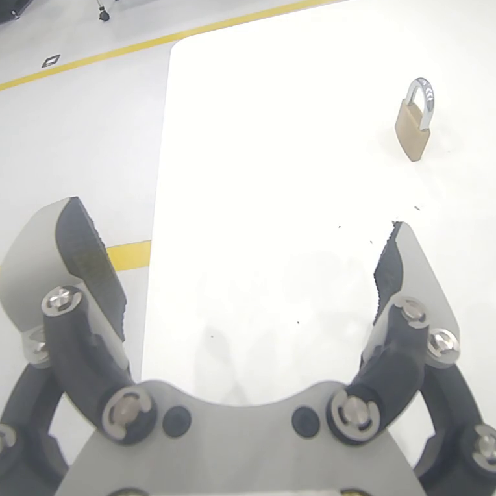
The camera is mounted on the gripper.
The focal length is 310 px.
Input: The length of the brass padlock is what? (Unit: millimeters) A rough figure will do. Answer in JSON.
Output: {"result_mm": 64}
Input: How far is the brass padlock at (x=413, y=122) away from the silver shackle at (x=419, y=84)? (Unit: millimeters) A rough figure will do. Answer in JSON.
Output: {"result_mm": 31}
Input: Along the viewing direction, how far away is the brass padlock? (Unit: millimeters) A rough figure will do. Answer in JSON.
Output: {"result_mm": 257}
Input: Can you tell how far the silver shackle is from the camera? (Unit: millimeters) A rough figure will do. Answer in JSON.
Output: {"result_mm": 241}
